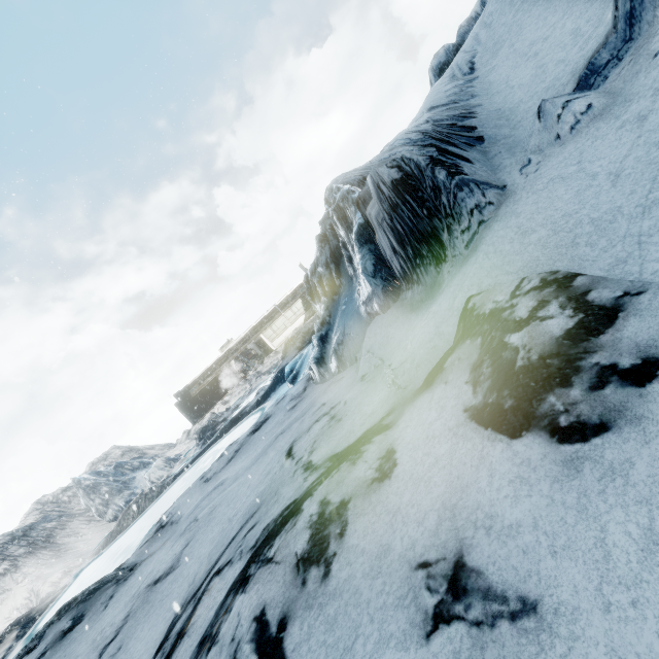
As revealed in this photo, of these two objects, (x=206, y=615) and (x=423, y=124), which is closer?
(x=206, y=615)

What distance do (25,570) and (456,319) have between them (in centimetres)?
3158

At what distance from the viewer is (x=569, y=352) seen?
2518mm

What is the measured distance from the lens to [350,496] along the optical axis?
3180 millimetres

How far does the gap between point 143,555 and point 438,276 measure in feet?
38.7

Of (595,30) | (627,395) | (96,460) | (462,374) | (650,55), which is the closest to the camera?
(627,395)

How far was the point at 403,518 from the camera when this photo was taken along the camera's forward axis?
258cm

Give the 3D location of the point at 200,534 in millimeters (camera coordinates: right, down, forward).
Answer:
(-2831, 4500, 7219)

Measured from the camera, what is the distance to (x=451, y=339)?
4508 mm

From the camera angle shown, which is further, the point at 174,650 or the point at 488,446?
the point at 174,650

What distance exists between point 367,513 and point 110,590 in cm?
943

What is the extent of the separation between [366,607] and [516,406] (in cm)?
177

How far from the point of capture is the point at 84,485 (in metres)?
28.7

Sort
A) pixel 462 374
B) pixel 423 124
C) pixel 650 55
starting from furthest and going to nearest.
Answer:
pixel 423 124
pixel 650 55
pixel 462 374

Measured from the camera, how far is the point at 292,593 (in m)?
2.60

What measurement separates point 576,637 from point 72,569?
28.4 metres

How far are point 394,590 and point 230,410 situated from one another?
28.2 metres

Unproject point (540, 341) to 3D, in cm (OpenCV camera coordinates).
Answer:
(180, 10, 281)

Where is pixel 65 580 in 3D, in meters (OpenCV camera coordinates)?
(-15.63, 14.84, 19.50)

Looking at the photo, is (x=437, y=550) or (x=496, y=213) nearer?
(x=437, y=550)

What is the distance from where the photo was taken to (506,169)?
533 cm

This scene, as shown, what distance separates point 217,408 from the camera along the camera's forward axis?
1479 inches

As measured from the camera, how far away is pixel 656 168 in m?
2.96
